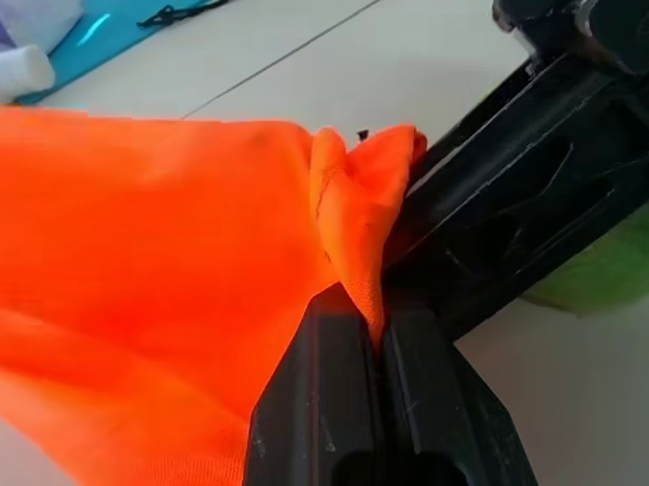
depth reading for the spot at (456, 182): 10.3 centimeters
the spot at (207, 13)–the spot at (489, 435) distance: 38.6 centimeters
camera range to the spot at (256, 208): 12.7 centimeters
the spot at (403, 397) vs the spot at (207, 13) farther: the spot at (207, 13)
